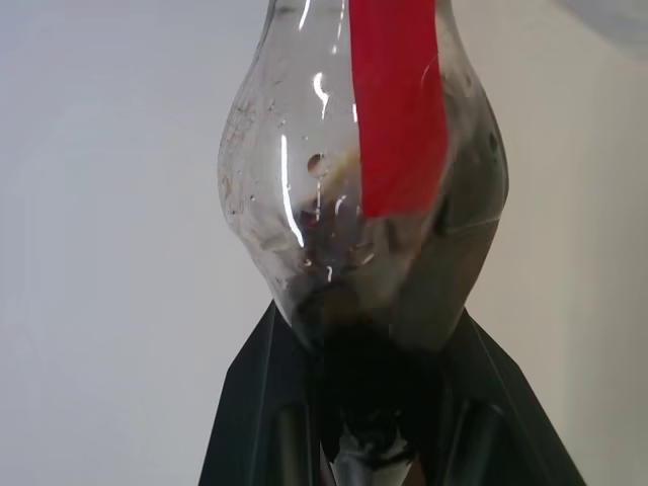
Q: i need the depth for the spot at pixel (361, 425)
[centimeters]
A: 6.9 centimeters
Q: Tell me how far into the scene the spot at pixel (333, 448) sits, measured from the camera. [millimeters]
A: 72 millimeters
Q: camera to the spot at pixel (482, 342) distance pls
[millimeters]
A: 68 millimeters
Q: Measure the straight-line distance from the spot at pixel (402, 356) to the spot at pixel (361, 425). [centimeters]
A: 1.5 centimeters
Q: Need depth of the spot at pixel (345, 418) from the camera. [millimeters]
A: 69 millimeters
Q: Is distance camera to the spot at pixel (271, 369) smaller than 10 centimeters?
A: Yes
